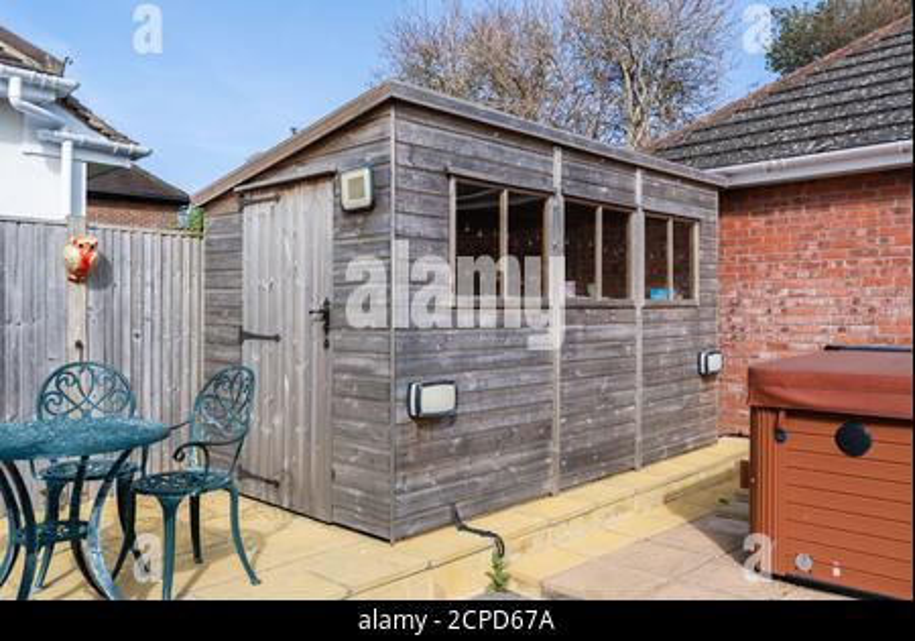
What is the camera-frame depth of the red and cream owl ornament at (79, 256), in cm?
445.3
